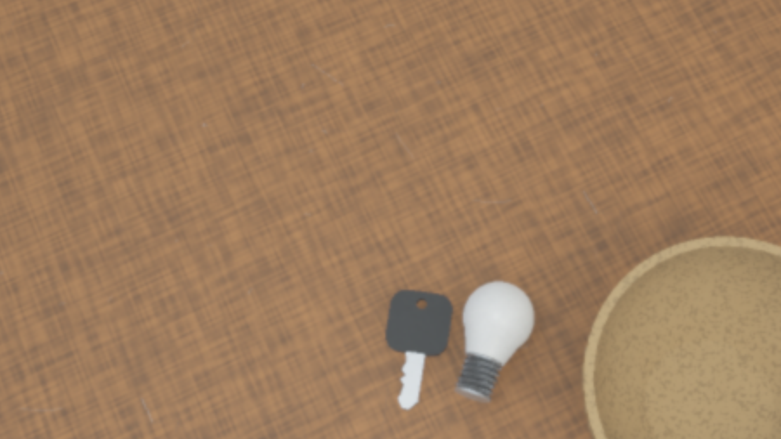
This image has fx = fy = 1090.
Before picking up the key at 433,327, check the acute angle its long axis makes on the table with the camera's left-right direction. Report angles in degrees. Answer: 81
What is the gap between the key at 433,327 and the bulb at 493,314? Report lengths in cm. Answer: 0.7
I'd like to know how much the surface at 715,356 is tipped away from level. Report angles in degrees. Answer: 0
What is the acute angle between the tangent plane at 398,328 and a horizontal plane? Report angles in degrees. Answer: 0
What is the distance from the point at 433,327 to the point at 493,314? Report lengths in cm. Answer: 3.0
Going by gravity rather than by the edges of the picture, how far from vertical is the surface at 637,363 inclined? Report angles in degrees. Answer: 52
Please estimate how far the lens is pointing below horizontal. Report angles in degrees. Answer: 71
